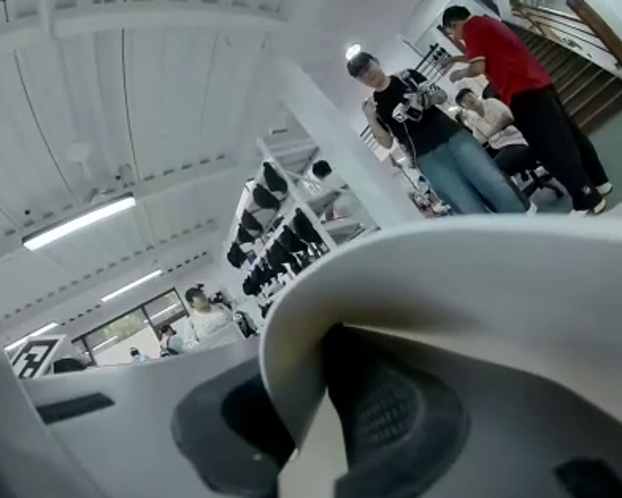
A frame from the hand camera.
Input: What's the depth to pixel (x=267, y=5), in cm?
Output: 136.9 centimetres
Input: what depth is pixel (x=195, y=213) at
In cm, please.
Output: 411.5 centimetres
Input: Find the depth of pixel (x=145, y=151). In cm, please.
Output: 215.5 centimetres
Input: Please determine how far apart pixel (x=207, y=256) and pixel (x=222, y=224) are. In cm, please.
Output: 147.1 centimetres
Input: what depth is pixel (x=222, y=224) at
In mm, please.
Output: 4801 millimetres
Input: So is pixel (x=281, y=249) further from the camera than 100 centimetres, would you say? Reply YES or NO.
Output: YES
